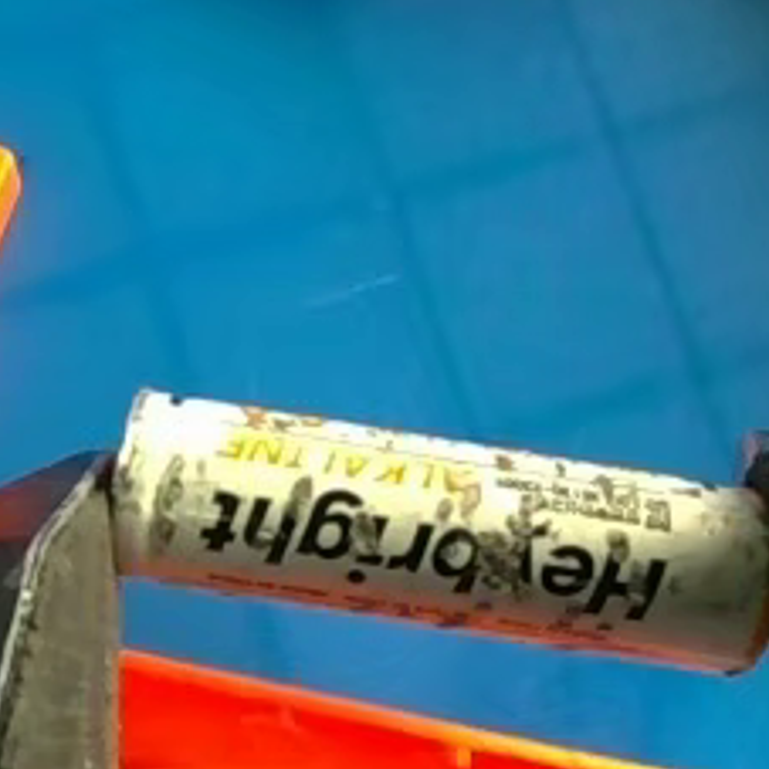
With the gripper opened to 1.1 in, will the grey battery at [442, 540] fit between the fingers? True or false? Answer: true
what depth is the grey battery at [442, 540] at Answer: The grey battery at [442, 540] sits about 9.9 cm away.
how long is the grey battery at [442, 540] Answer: Around 4.9 cm long.
